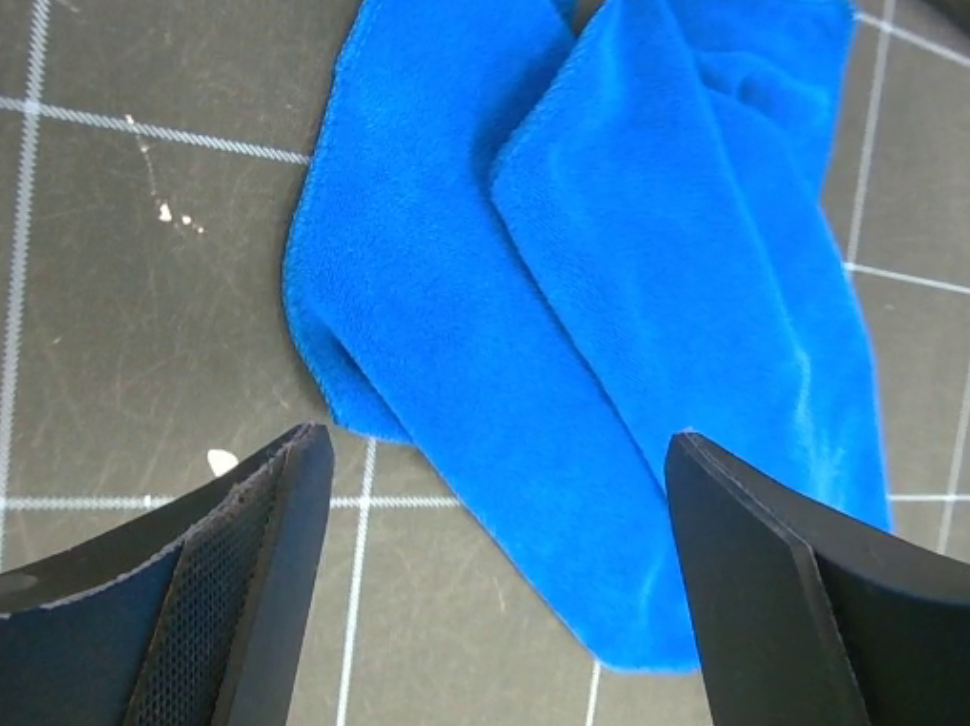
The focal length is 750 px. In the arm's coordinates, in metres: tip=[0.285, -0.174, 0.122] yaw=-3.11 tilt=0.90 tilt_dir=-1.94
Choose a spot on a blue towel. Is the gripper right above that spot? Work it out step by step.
Blue towel: at (561, 260)
Spot straight below the gripper: (358, 396)
Error right in the image: about 0.064 m
Error up in the image: about 0.044 m
Image right, in the arm's axes = (cos(yaw), sin(yaw)) = (cos(-3.11), sin(-3.11)) = (-1.000, -0.032)
Image up, in the arm's axes = (-sin(yaw), cos(yaw)) = (0.032, -1.000)
Move = error right * image right + error up * image up = 0.064 * (-1.000, -0.032) + 0.044 * (0.032, -1.000) = (-0.063, -0.046) m
Goal = tip + move = (0.285, -0.174) + (-0.063, -0.046) = (0.222, -0.220) m
Length of the move = sqrt((-0.063)^2 + (-0.046)^2) = 0.078 m
Lined up (within 0.02 m)? 0.078 >= 0.02, so no
